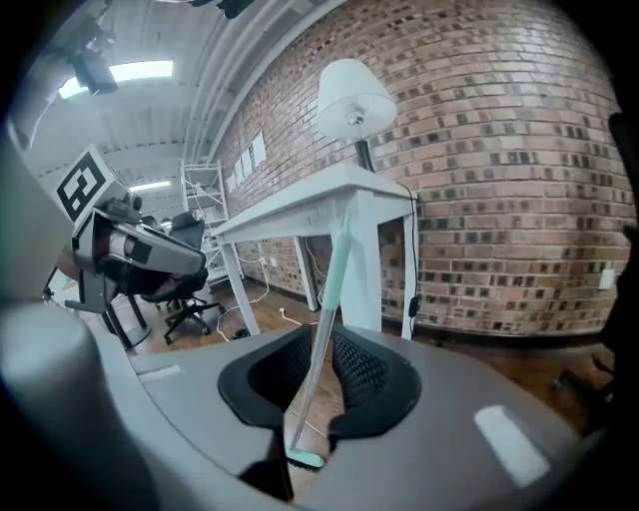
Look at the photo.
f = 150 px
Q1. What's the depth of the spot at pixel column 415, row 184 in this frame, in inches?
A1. 22.1in

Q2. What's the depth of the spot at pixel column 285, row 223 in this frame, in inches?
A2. 11.0in

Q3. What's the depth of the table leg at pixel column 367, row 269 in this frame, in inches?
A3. 7.2in

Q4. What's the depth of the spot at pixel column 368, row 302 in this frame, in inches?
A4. 7.5in

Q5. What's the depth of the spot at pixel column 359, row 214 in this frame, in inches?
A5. 6.6in

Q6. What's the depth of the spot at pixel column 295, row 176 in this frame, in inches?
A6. 39.9in

